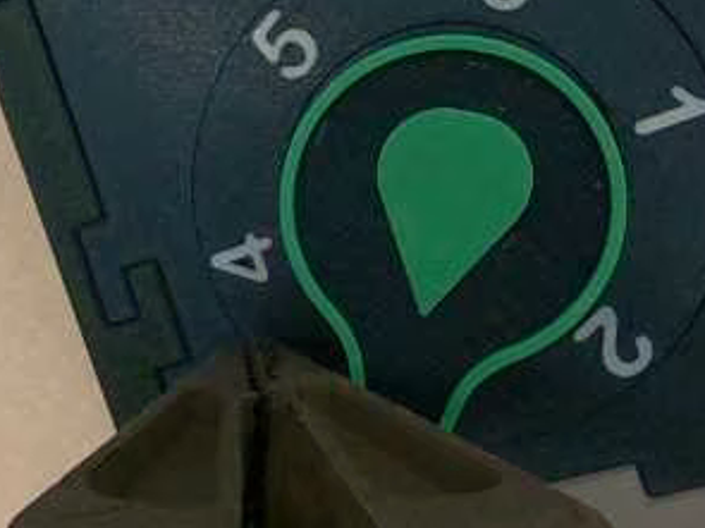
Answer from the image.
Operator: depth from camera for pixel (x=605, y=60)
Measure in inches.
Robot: The camera is 5.7 in from pixel (x=605, y=60).
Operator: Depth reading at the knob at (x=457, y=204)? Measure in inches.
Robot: I'd estimate 5.5 in.
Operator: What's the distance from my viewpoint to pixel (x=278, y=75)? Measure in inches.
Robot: It's about 5.8 in away.
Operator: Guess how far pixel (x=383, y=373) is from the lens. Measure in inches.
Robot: About 5.9 in from the camera.
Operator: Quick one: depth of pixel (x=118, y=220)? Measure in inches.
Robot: Roughly 6.0 in from the viewpoint.
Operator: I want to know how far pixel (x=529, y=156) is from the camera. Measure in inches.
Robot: I'd say 5.5 in.
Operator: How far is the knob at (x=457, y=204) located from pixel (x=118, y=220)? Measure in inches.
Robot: Just about 2.0 in.
